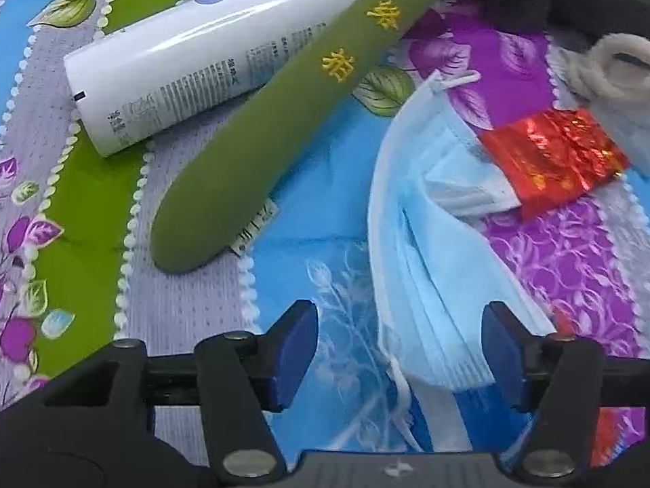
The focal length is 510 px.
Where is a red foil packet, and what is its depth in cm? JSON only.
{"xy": [558, 155], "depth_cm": 28.8}
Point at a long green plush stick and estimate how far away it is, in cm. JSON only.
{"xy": [333, 39], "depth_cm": 23.3}
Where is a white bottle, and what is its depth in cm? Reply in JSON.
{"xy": [226, 53], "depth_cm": 23.5}
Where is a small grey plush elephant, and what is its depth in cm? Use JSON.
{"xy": [633, 73], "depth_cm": 32.2}
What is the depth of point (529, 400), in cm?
9.9
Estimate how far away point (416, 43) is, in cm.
31.2
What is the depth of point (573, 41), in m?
0.358
